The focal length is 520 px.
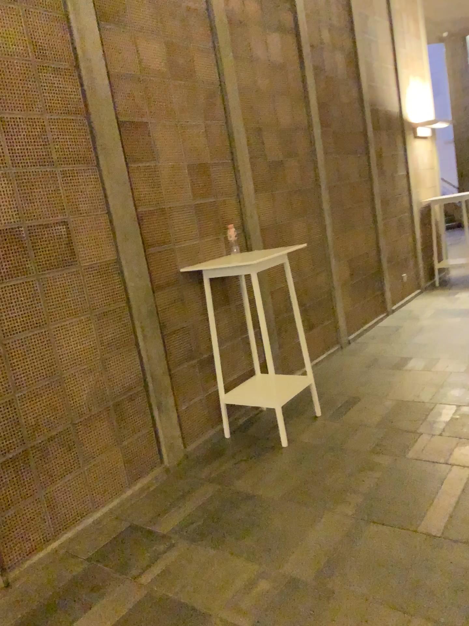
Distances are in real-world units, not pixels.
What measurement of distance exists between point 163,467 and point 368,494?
48.2 inches

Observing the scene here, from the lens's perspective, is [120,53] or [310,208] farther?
[310,208]

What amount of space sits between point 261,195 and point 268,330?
1.05 m

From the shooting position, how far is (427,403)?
3479 mm

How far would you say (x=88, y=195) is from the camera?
9.07ft

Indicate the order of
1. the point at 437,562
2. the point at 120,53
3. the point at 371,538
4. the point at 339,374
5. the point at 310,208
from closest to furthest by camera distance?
the point at 437,562 < the point at 371,538 < the point at 120,53 < the point at 339,374 < the point at 310,208

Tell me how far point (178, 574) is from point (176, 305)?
61.0 inches

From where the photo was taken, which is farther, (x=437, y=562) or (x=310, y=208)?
(x=310, y=208)

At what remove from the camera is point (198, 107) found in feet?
11.5

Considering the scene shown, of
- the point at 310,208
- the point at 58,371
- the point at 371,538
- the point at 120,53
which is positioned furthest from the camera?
the point at 310,208

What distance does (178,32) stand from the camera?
3406mm

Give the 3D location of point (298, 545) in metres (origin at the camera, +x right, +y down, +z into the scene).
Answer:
(0.28, 1.05, 2.29)

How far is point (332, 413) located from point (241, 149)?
2015mm

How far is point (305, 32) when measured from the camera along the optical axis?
15.6 ft

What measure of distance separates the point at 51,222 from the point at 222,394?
1.61 m

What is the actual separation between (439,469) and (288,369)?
1.77 metres

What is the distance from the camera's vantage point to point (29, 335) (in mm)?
2461

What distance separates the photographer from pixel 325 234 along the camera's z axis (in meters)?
4.78

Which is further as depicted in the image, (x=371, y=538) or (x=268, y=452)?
(x=268, y=452)

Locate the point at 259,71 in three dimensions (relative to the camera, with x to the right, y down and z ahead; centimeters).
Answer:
(20, -187, 414)

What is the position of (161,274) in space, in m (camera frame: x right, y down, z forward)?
(-0.44, -0.20, 3.19)

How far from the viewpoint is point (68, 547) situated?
2.54m

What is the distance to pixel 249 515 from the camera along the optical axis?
257 centimetres
